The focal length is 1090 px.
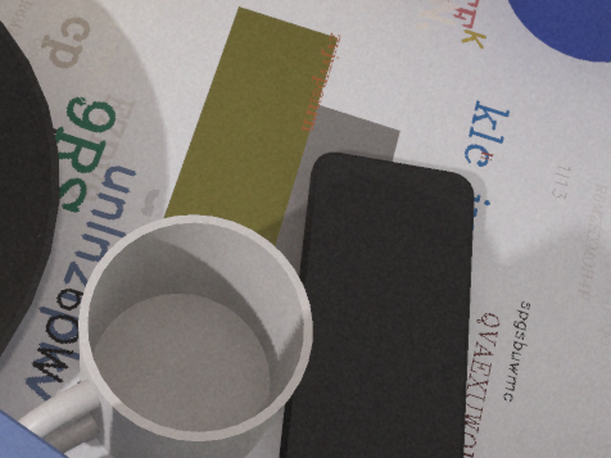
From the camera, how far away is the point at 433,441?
1.435 feet

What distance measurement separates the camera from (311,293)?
1.482 feet

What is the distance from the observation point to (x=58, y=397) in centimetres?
35.6

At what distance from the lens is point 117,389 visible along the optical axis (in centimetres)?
42.6

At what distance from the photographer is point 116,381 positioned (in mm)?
428

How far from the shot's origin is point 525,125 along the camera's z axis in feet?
1.675

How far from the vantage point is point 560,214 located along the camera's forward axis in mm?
496

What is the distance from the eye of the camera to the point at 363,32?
514 millimetres
